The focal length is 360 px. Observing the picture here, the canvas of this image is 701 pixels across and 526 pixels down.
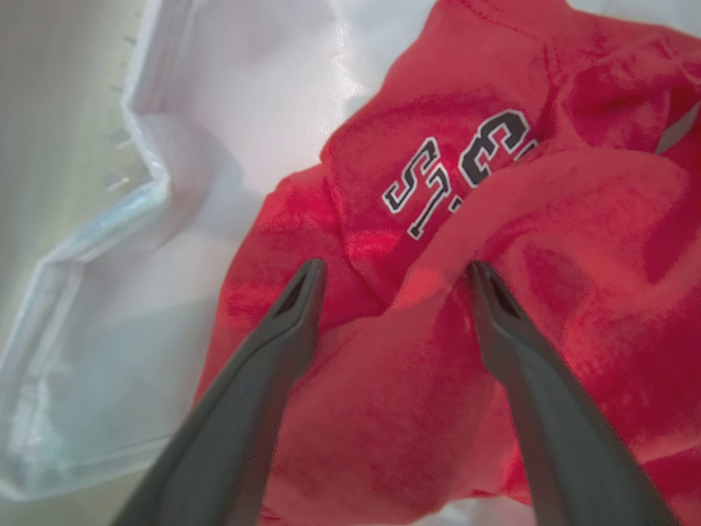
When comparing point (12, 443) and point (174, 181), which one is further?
point (174, 181)

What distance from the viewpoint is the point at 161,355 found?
146mm

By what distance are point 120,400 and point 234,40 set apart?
0.475 ft

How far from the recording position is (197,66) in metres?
0.141

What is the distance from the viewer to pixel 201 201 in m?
0.152

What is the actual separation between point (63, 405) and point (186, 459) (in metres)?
0.090

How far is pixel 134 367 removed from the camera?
0.138 metres

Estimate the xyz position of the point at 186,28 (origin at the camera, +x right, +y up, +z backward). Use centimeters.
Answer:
(-5.9, 8.5, -13.4)

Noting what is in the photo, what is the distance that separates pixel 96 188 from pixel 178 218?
0.028m

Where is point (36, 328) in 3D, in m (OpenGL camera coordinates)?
(-0.098, -0.020, -0.115)

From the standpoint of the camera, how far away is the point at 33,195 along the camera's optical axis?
0.116 m

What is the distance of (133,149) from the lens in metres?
0.132

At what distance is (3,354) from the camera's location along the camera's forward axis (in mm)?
109

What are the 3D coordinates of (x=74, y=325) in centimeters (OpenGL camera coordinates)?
(-9.2, -2.1, -12.4)

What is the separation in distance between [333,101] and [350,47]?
0.97 inches

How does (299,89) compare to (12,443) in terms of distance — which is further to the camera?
(299,89)

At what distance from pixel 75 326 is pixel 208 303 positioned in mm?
46

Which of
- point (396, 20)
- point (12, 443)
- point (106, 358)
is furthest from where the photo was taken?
point (396, 20)

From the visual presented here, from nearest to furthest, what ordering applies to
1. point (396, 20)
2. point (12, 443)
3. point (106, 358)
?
point (12, 443)
point (106, 358)
point (396, 20)

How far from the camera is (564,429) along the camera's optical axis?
59mm

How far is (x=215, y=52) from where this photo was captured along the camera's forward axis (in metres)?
0.144

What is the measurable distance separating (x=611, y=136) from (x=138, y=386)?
0.667ft

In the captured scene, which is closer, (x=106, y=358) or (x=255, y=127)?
(x=106, y=358)
